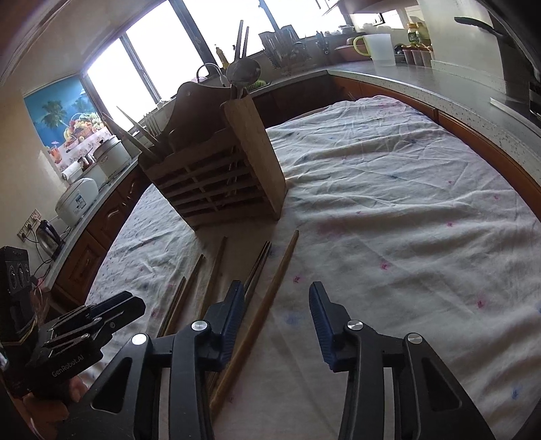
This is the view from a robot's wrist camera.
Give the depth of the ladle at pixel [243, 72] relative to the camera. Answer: Somewhere near 15.0 cm.
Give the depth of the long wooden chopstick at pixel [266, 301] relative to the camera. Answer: Somewhere near 15.7 cm.
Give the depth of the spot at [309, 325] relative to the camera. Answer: Somewhere near 13.3 cm.
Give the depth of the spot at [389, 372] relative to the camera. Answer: Somewhere near 9.0 cm.
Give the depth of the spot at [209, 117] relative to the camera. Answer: Somewhere near 19.6 cm.
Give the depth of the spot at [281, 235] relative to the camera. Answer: Somewhere near 20.3 cm.
